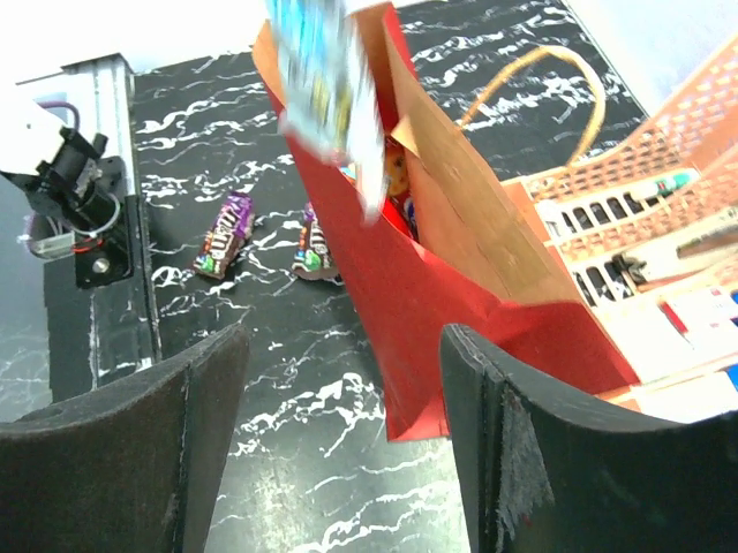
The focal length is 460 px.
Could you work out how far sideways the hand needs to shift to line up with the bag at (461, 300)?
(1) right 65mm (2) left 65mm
1
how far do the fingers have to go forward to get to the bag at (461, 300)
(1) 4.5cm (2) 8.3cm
2
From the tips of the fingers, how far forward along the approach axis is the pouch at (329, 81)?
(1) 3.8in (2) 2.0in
2
